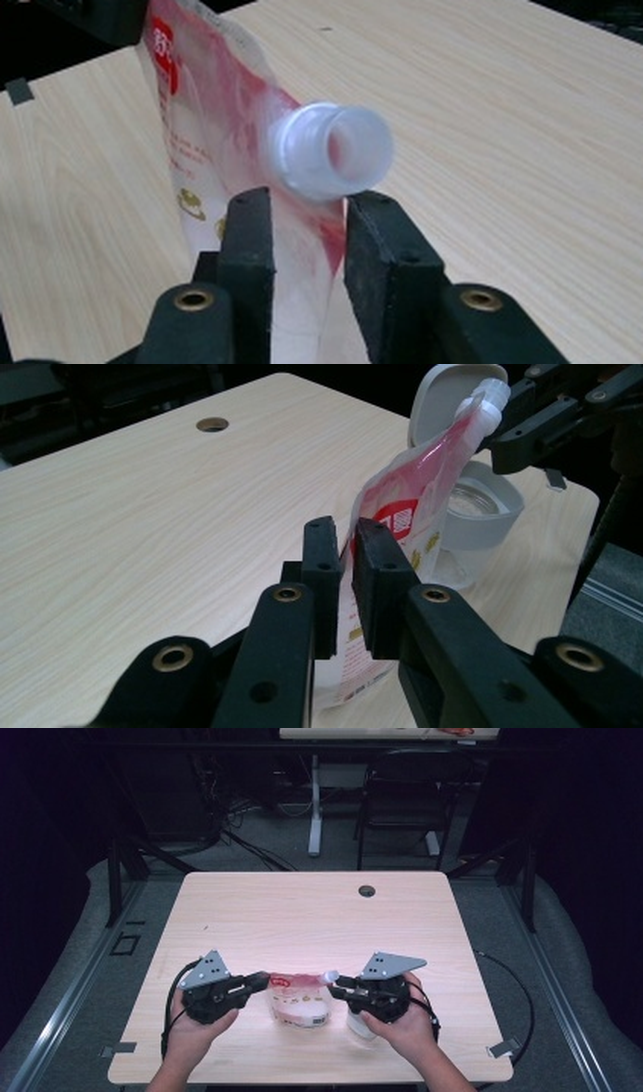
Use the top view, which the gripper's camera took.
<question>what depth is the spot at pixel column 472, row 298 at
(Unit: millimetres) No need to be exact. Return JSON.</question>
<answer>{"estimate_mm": 73}</answer>
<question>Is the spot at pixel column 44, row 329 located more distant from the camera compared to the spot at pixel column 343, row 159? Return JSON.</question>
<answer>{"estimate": true}</answer>
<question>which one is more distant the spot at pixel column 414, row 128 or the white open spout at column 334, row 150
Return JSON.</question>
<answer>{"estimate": "spot at pixel column 414, row 128"}</answer>
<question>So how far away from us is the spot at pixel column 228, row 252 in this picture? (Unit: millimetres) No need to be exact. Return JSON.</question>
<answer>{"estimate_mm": 78}</answer>
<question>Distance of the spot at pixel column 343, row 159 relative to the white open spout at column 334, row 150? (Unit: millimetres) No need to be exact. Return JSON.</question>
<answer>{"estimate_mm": 3}</answer>
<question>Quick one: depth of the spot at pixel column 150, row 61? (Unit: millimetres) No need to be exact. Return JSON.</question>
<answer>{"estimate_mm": 166}</answer>
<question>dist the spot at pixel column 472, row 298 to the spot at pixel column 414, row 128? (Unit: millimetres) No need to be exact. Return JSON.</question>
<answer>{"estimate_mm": 341}</answer>
